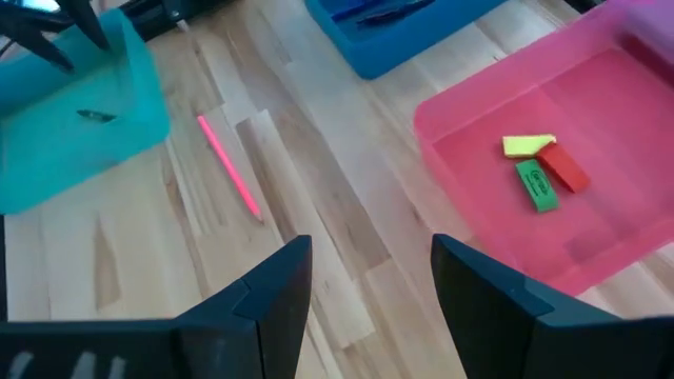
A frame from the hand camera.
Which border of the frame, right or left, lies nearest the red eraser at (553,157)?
right
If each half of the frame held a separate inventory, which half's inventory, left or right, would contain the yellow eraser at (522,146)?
right
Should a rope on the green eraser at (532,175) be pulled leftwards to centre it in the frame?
yes
